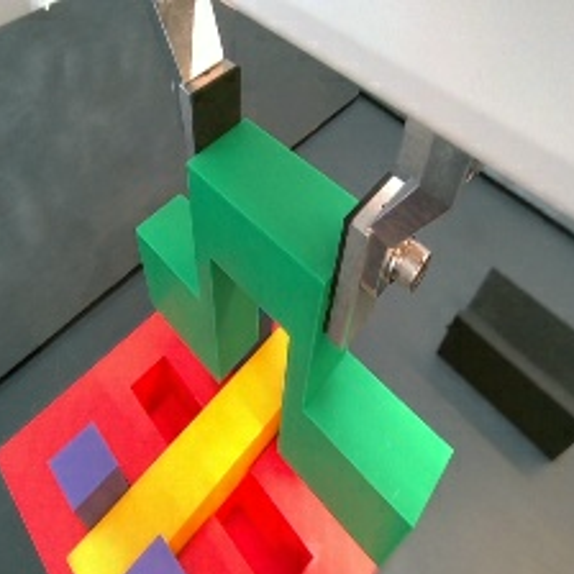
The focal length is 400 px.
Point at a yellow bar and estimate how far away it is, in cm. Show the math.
Pixel: (185, 485)
Edge pixels: (165, 454), (221, 503)
Span in the image = sqrt((221 - 165)^2 + (503 - 454)^2) = 74 px
Actual span ≈ 4.7 cm
Depth = focal length * actual span / span in the image = 400 * 4.7 / 74 = 25.4 cm
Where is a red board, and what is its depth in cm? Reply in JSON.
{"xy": [272, 572], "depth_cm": 30.5}
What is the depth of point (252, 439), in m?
0.272
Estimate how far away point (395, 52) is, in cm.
6.4
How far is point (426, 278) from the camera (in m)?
0.448
